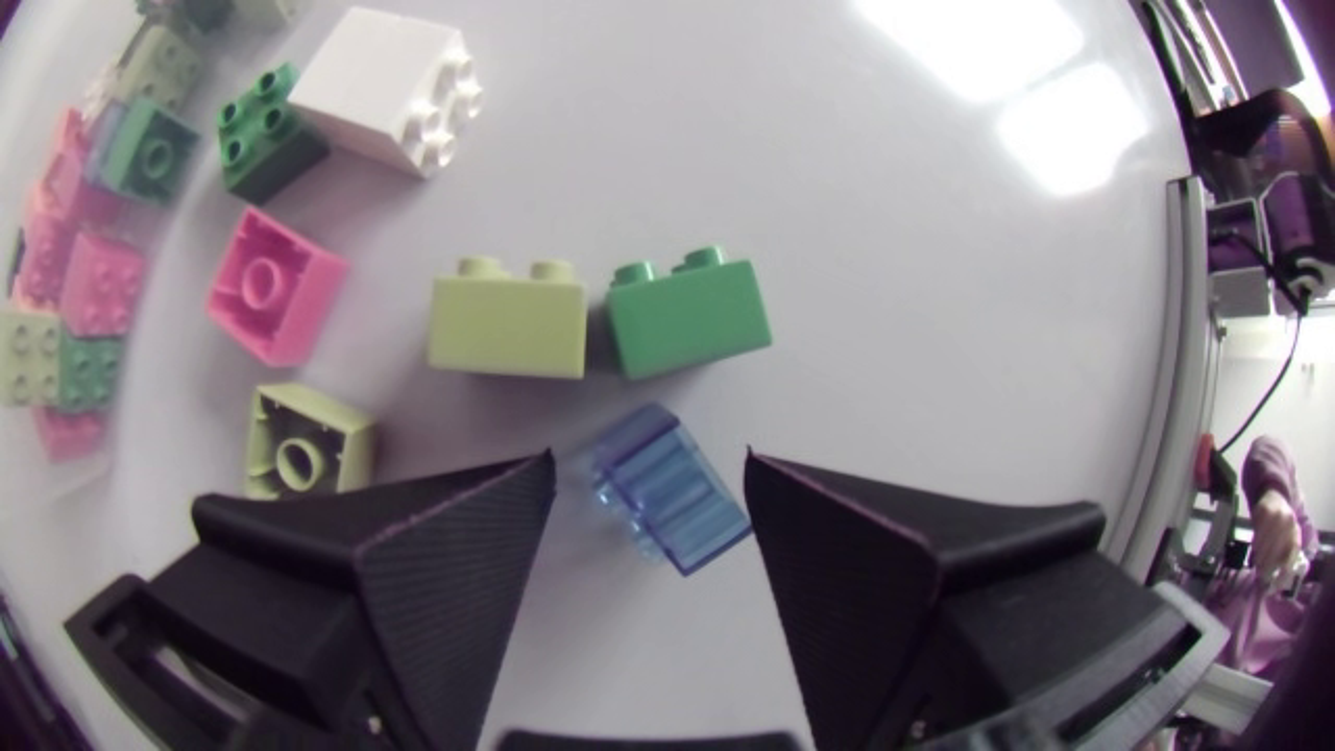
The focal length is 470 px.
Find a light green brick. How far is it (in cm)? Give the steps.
Location: (507, 320)
Endpoints: (504, 375), (510, 275)
Size in pixels = sqrt((510 - 504)^2 + (375 - 275)^2) = 100 px
True size: about 2.0 cm
Depth = focal length * true size / size in pixels = 470 * 2.0 / 100 = 9.4 cm
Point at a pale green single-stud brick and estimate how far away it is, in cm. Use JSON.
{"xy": [313, 437], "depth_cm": 9.3}
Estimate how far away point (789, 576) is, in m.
0.078
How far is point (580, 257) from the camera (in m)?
0.123
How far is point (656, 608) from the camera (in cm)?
12.3
